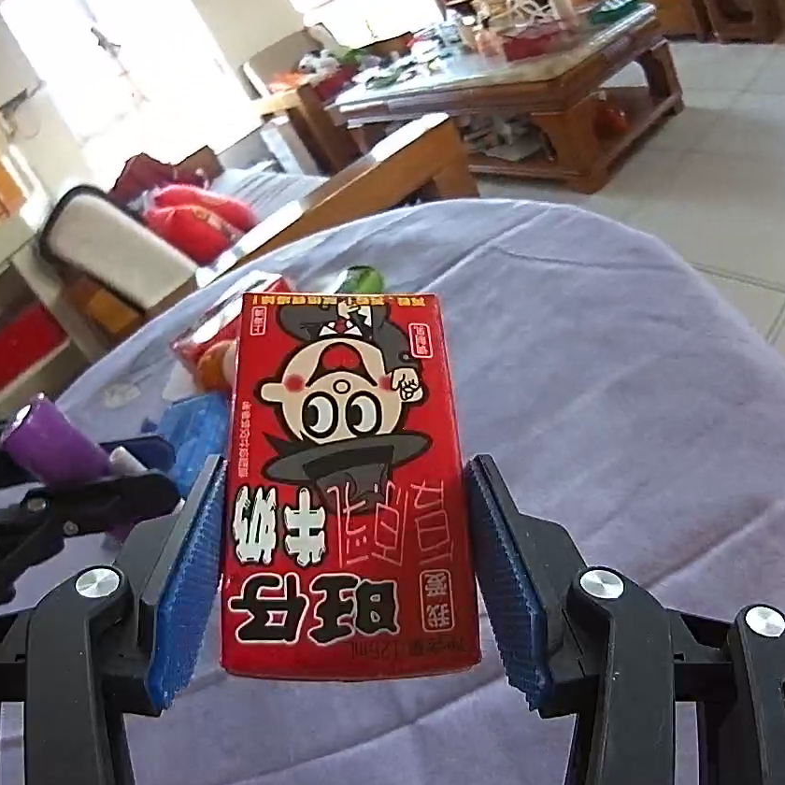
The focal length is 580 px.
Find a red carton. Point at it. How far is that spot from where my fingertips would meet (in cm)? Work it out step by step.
Where the fingertips would meet: at (346, 495), depth ≈ 12.9 cm
Red carton: at (347, 520), depth ≈ 10.1 cm
Forward = object depth - fingertip depth = 10.1 - 12.9 = -2.8 cm
Right of the fingertips ≈ 0.0 cm
Down from the fingertips ≈ -0.3 cm
Distance = sqrt(forward^2 + right^2 + down^2) = sqrt((-2.8)^2 + 0.0^2 + (-0.3)^2) = 2.8 cm
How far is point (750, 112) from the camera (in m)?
1.620
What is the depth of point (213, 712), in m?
0.178
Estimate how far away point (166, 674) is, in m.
0.066
